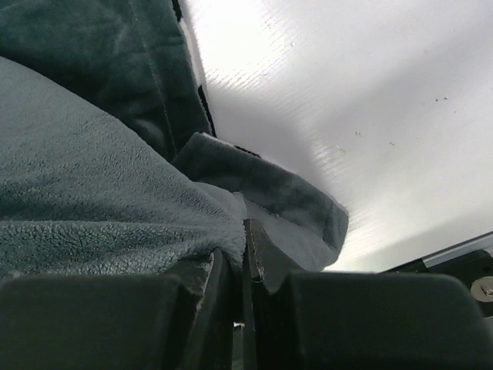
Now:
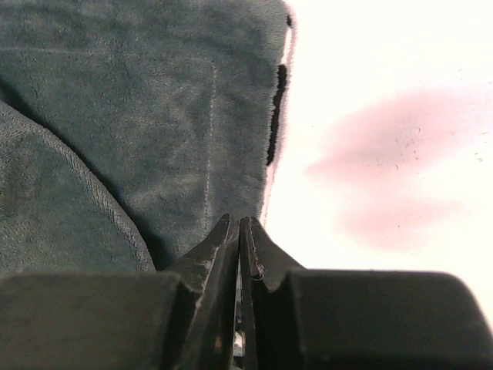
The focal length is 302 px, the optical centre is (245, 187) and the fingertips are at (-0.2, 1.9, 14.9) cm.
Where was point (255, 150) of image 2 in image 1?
[165, 12]
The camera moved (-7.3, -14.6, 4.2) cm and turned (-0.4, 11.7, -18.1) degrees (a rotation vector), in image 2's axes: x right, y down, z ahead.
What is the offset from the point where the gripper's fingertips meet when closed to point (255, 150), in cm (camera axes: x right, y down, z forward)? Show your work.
Match in image 1: (165, 12)
Lens distortion: small
Corrected for the turn = (165, 12) rotated by (0.4, -11.7, 18.1) degrees = (160, -28)
Parallax in y = -28 - 150 = -178 px
Pixels from centre = -28 - 187 = -215 px
Depth = (focal length * move down - pixels from centre * move ahead) / parallax = (302 * (-14.6) - (-215) * 4.2) / (-178) = (-4409.2 - (-903)) / (-178) = -3506.2 / (-178) = 19.7 cm
Right of the camera = (x - centre x) * depth / focal length = (255 - 245) * 19.7 / 302 = 0.7 cm
Down from the camera = (y - centre y) * depth / focal length = (150 - 187) * 19.7 / 302 = -2.4 cm
Offset = (right, down, depth) - fingertips = (0.7, -2.4, 19.7) - (-0.2, 1.9, 14.9) = (0.9, -4.3, 4.8) cm
Would closing now pinch that exact spot? no
